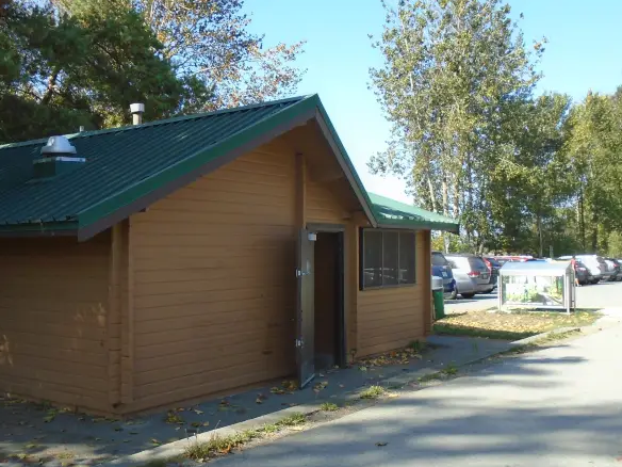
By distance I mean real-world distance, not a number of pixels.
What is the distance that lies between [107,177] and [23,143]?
180 inches

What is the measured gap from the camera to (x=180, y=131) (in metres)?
9.79

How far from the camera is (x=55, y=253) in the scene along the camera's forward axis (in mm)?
8122

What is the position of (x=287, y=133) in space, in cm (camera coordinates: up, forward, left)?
(142, 1002, 35)

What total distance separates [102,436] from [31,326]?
2106mm

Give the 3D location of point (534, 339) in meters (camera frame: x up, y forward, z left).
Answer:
(-2.20, 14.99, -4.61)

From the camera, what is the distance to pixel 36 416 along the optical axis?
780cm

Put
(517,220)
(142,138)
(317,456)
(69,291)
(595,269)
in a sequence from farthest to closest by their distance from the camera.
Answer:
(517,220) > (595,269) > (142,138) > (69,291) > (317,456)

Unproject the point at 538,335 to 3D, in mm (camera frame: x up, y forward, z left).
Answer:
(-2215, 15722, -4927)

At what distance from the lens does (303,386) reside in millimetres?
9557

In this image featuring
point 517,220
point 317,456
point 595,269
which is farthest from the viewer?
point 517,220

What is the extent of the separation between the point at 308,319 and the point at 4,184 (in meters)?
4.64

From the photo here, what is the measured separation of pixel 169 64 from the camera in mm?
22030

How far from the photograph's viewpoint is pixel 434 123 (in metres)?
40.2

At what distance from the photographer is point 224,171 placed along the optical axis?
9.15 meters

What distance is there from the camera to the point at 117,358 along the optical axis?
7581mm

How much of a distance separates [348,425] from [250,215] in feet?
11.0

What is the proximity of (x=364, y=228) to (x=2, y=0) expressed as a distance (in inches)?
523

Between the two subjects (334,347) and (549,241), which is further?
(549,241)

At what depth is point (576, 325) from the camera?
59.4 ft

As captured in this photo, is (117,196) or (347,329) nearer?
(117,196)

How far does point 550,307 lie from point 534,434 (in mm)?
14837

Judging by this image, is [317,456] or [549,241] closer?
[317,456]
